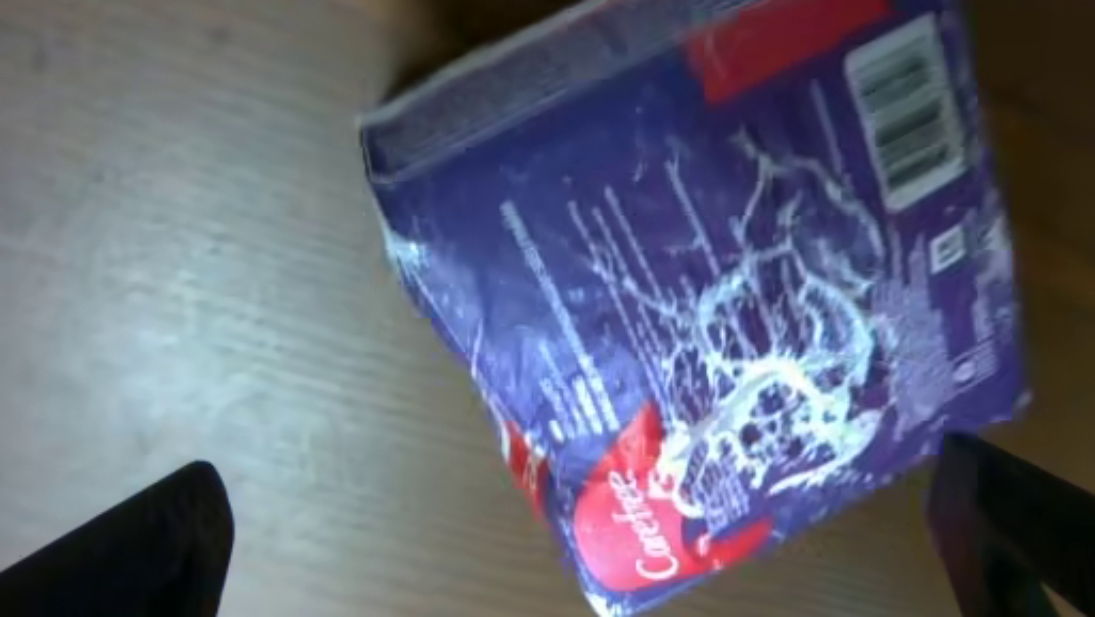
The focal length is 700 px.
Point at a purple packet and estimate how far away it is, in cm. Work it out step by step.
Position in the image: (716, 280)
Edge pixels: (472, 375), (980, 117)
Span in pixels = sqrt((980 - 472)**2 + (375 - 117)**2) = 570 px
True span ~ 11.1 cm
Depth = focal length * true span / span in pixels = 700 * 11.1 / 570 = 13.6 cm
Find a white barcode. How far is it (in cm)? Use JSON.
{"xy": [906, 116], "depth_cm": 13.0}
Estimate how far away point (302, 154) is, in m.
0.167
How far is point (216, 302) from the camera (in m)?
0.175
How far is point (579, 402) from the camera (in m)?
0.136
